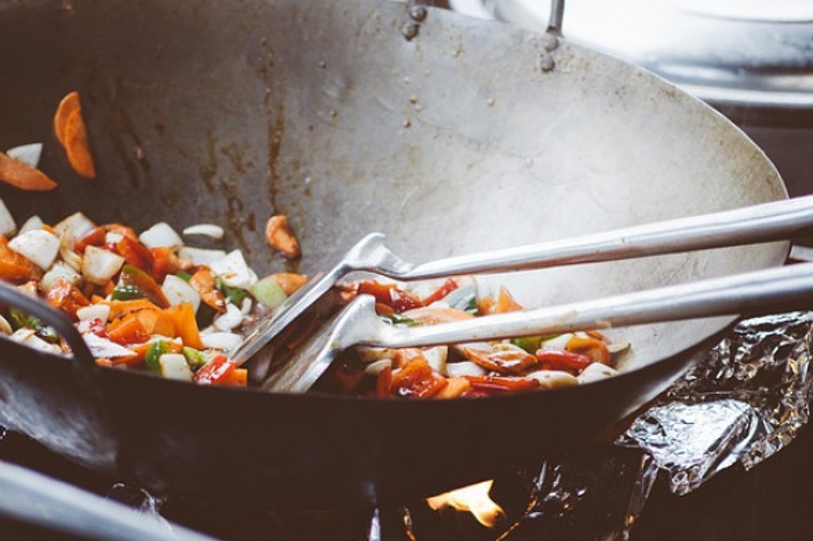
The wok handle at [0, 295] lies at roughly 0.734 metres from the camera.
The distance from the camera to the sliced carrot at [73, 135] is 1.077 metres.
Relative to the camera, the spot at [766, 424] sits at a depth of 0.984 metres.
